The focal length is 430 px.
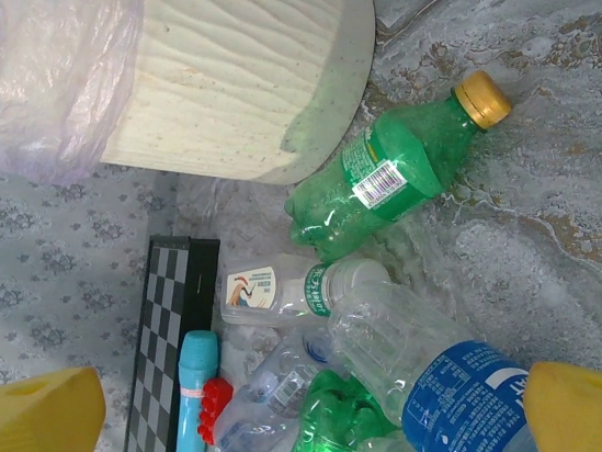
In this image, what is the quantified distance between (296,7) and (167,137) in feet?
0.427

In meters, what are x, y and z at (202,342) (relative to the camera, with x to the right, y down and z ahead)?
(-0.113, 0.134, 0.495)

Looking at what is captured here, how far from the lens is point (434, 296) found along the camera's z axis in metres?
0.271

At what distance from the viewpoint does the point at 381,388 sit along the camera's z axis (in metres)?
0.219

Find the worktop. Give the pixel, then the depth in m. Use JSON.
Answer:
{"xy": [572, 180], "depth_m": 0.209}

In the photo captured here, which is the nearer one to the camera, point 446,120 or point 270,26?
point 446,120

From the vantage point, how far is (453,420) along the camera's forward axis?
0.586 feet

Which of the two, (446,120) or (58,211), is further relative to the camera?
(58,211)

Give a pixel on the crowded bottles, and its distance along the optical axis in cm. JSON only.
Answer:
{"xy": [397, 174], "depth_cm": 24.4}

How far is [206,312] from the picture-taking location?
545 mm

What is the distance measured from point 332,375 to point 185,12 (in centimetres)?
24.4

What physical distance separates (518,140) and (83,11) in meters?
0.244

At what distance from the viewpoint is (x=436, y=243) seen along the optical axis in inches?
10.80

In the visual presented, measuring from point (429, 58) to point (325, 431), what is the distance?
25.6 cm

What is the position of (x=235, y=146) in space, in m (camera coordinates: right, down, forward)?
(-0.051, -0.062, 0.336)

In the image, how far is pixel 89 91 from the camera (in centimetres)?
24.8

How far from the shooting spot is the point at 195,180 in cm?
66.9

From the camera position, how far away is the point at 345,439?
247mm

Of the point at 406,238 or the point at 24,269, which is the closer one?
the point at 406,238
